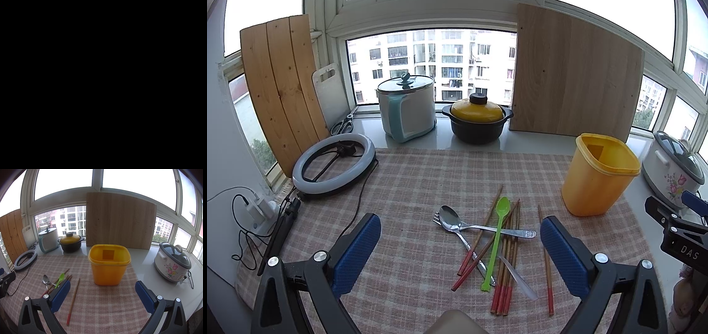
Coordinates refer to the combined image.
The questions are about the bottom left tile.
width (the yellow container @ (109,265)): 4.7in.
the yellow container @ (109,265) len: 6.8in.
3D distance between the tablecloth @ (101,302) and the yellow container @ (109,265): 6.0in.
